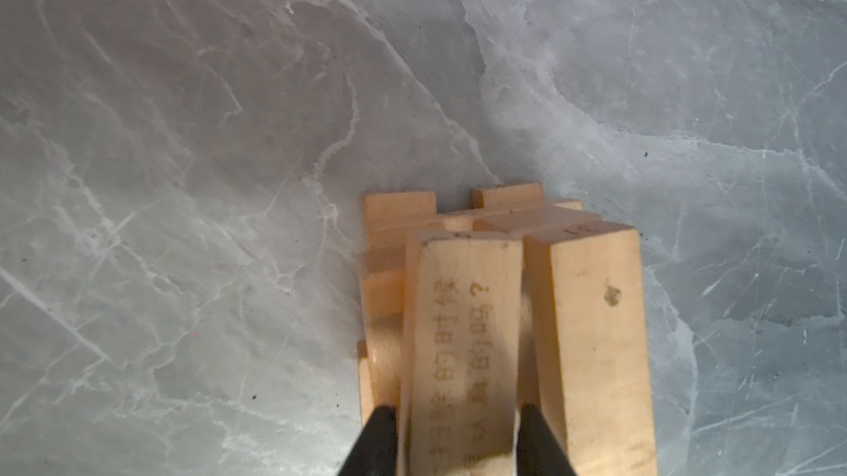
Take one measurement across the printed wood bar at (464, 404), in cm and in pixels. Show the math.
Real size ~ 2.4 cm
Edge pixels: (401, 402), (514, 407)
Size in the image = sqrt((514 - 401)**2 + (407 - 402)**2) = 113 px
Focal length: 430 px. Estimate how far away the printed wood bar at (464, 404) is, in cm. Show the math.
Distance = focal length * real size / size in the image = 430 * 2.4 / 113 = 9.1 cm
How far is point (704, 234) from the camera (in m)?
0.203
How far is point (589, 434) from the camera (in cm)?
10.4
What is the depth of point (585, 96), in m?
0.184
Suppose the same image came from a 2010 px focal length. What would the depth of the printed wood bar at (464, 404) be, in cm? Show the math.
Distance = focal length * real size / size in the image = 2010 * 2.4 / 113 = 42.7 cm
